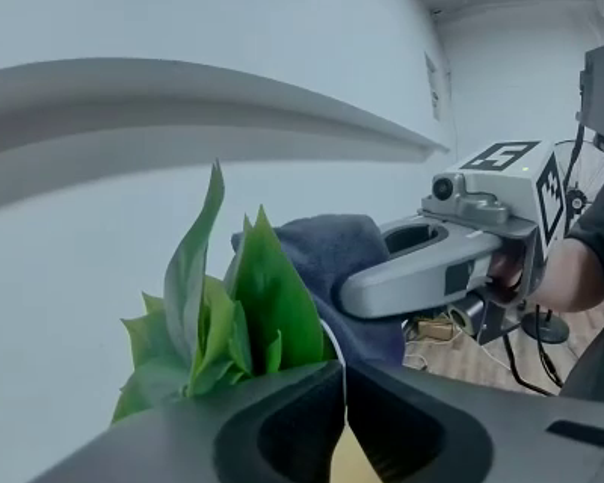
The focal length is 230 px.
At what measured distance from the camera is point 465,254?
0.11 metres

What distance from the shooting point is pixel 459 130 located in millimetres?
2031

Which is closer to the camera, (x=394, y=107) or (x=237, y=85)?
(x=237, y=85)

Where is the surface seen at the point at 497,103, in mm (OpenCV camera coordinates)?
(1998, -1533, 1681)

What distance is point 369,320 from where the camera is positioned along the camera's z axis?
119mm

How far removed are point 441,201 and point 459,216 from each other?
0.02m

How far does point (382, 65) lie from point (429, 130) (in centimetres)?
77.6

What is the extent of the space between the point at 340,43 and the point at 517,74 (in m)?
2.53

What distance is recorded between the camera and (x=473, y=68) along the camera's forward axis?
1773 mm

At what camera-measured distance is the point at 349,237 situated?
0.13 meters

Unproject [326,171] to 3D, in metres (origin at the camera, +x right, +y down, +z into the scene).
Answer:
(0.092, -0.274, 0.864)

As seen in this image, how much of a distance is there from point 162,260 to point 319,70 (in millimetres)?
614

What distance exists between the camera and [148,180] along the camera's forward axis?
442 millimetres

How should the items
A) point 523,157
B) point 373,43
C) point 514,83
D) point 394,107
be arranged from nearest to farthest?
1. point 523,157
2. point 373,43
3. point 394,107
4. point 514,83

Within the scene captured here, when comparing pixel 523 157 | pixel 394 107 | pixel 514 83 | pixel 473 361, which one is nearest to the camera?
pixel 523 157

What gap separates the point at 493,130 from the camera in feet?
5.85

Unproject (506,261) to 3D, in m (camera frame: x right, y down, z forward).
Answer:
(0.137, 0.013, 0.116)

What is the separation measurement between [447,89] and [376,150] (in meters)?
1.85

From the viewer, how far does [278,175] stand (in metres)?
0.70

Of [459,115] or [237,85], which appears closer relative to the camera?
[237,85]

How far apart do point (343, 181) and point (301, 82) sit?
1.654ft

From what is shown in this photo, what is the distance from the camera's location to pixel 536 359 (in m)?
0.98

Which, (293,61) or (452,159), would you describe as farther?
(452,159)
